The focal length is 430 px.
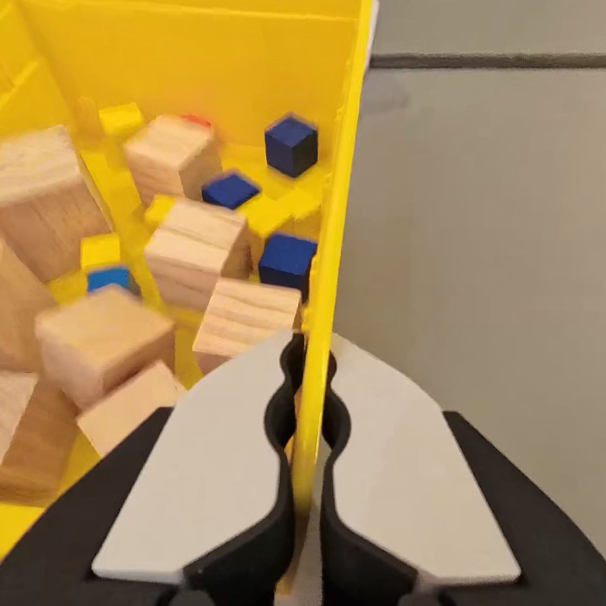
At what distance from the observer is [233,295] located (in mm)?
197

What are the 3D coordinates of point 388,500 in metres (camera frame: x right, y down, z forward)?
(0.015, 0.034, 0.070)

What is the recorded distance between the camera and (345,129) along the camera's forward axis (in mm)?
168

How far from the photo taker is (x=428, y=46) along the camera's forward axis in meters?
0.416

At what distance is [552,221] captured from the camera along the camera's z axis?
27.2 centimetres

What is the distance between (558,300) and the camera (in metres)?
0.234

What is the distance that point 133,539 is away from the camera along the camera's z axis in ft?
0.206

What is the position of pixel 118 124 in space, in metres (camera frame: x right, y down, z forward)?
(-0.115, -0.107, 0.298)

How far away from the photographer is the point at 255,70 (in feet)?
0.957

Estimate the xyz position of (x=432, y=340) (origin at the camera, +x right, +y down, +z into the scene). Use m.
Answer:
(0.068, 0.022, 0.224)

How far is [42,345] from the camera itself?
0.185m

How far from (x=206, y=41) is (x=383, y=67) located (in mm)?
176

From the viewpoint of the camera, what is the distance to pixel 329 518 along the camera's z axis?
6.6cm

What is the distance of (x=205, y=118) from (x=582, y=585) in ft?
1.055
